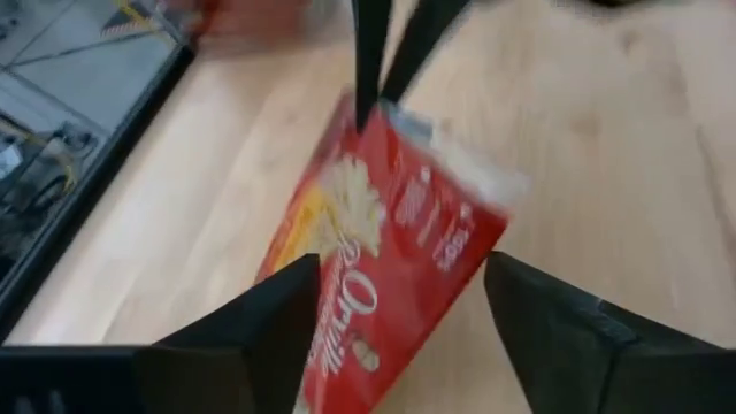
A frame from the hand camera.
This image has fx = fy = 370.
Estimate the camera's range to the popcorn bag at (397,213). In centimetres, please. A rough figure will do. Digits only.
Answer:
12
